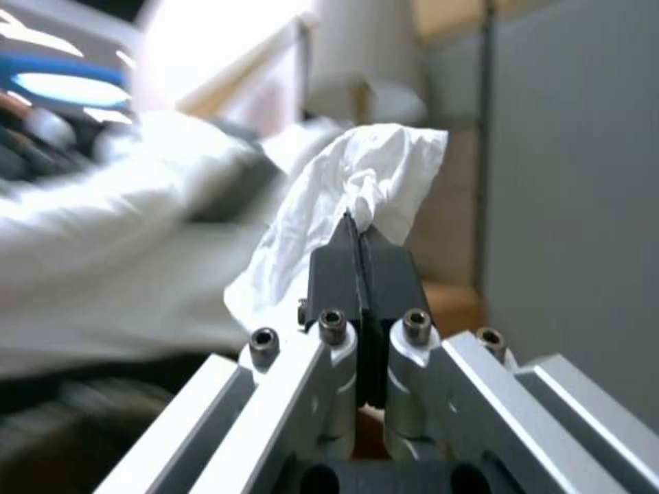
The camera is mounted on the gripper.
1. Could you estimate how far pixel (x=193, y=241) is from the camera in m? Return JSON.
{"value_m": 0.751}
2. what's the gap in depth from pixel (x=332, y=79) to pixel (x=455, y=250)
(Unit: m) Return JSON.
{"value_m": 0.128}
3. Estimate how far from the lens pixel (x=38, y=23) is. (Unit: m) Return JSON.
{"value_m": 3.650}
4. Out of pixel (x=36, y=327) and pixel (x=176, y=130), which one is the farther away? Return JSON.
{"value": "pixel (x=176, y=130)"}
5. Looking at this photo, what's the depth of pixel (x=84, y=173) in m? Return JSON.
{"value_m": 0.641}
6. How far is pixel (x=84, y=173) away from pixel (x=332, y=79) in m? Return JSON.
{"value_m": 0.512}
